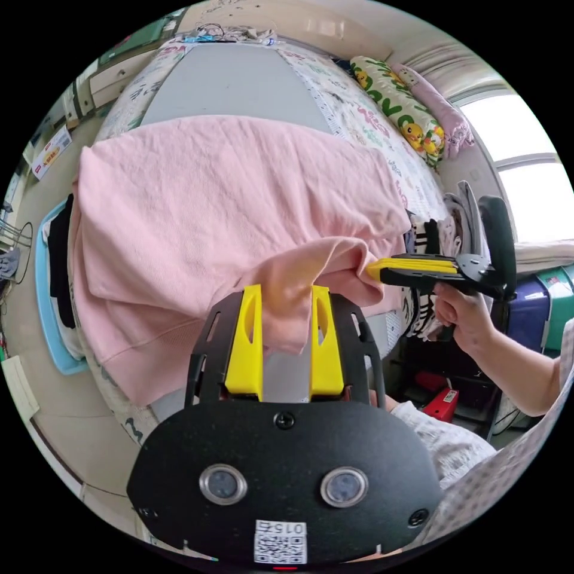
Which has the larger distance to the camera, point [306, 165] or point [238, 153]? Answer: Point [306, 165].
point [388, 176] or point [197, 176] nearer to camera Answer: Point [197, 176].
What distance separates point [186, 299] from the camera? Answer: 0.159 m.
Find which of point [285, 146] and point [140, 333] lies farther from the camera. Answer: Point [285, 146].
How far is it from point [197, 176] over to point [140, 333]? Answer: 0.220 m.
